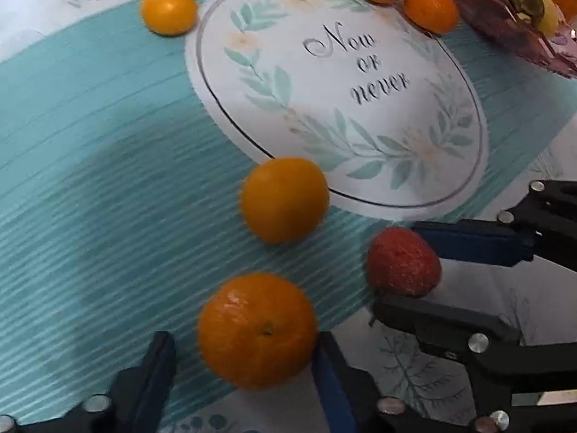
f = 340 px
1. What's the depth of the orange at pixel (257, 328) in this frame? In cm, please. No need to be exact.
10 cm.
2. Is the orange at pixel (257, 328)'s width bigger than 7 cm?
No.
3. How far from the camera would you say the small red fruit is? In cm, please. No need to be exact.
12 cm.
